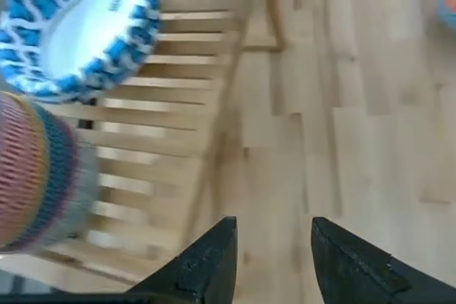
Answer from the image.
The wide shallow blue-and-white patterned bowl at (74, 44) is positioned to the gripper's left.
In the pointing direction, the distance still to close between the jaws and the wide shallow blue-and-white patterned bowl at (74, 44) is 26.1 cm.
